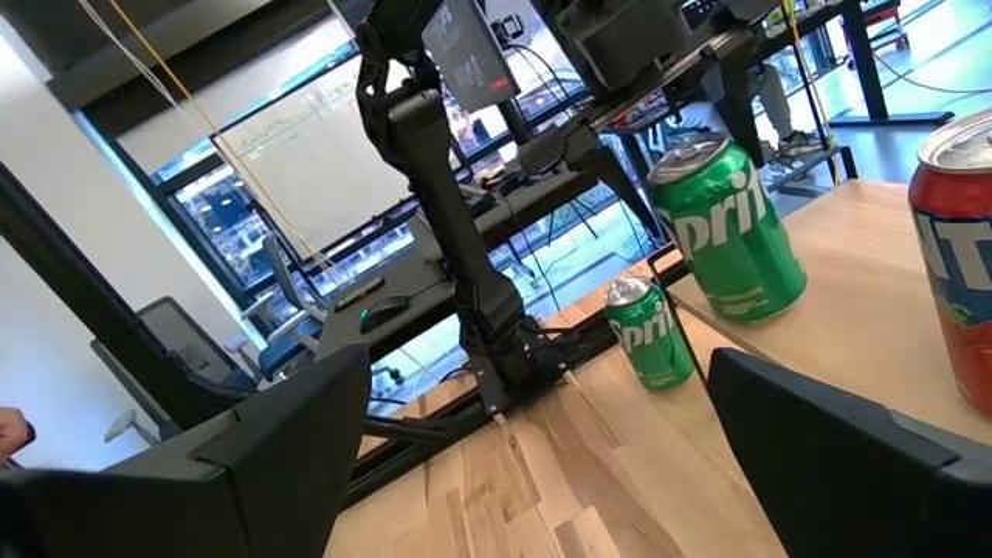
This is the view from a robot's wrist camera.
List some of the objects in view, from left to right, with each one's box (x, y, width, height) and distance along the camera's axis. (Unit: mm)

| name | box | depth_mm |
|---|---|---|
| office chair | [90, 298, 170, 144] | 2767 |
| office chair | [104, 409, 57, 37] | 2514 |
| whiteboard | [214, 57, 195, 200] | 3182 |
| office chair | [242, 232, 163, 152] | 2811 |
| black computer mouse | [360, 296, 49, 37] | 1083 |
| black desk | [592, 31, 172, 157] | 299 |
| green soda can | [604, 277, 90, 114] | 513 |
| green soda can | [649, 135, 159, 187] | 310 |
| black desk | [756, 0, 197, 127] | 2679 |
| red and blue soda can | [908, 110, 84, 305] | 173 |

